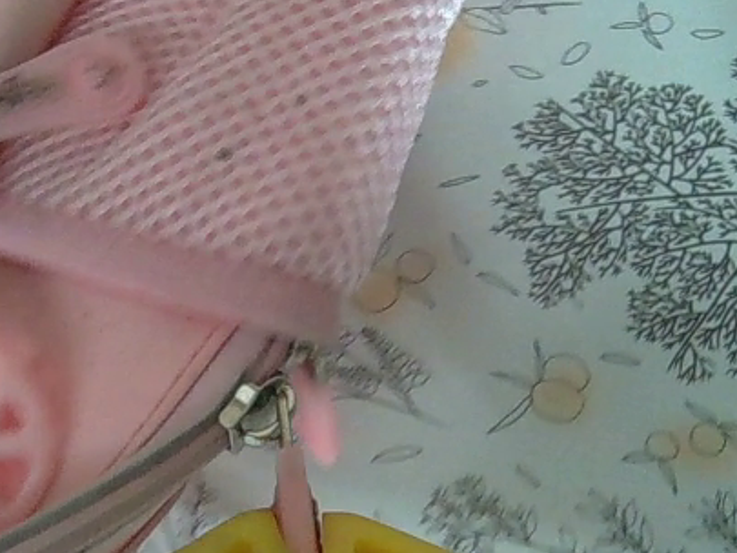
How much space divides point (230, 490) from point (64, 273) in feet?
0.275

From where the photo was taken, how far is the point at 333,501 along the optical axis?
6.36 inches

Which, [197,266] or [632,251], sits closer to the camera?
[197,266]

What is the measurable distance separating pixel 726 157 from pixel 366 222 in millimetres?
103

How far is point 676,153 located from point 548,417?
0.067 m

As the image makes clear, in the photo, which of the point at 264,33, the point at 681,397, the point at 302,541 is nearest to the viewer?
the point at 302,541

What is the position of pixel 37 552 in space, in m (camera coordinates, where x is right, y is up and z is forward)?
(-0.042, -0.035, 0.086)

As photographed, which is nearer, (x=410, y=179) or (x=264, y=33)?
(x=264, y=33)

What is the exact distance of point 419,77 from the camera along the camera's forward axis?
0.110 metres

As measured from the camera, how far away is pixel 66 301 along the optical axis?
99mm

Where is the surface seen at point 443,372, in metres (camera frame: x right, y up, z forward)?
(0.017, -0.022, 0.165)

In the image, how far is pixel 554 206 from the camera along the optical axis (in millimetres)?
170

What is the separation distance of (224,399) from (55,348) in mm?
25

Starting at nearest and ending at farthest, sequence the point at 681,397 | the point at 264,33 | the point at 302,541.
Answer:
the point at 302,541
the point at 264,33
the point at 681,397

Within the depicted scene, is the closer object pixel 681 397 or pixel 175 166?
pixel 175 166

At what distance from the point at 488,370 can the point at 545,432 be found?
0.058ft

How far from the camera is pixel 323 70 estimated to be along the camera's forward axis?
103mm

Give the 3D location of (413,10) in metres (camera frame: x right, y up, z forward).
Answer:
(0.007, 0.041, 0.110)

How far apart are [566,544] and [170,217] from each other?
10.9 cm

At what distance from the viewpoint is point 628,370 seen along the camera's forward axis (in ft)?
0.523

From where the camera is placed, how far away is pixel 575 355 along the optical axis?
162mm

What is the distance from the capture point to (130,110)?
10.3cm

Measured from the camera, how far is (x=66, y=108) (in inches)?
3.93
